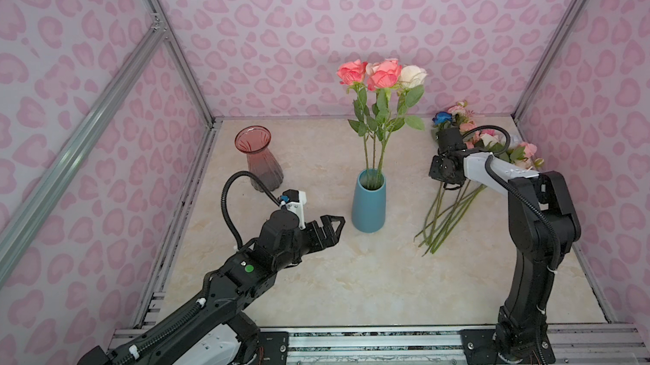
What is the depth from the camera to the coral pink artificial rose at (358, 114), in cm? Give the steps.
Physical size ≈ 27.0 cm
Edges: (350, 59), (367, 170)
Size in the image = √((367 - 350)² + (170 - 59)²) = 112 px
Focal length ≈ 320 px
Distance from the camera = focal length × physical size / size in the image = 320 × 27.0 / 112 = 77.1 cm
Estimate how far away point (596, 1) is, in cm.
87.3
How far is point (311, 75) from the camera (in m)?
1.131
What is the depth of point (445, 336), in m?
0.779
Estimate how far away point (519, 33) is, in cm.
100.7
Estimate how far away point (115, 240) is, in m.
0.794
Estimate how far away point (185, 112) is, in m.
1.125
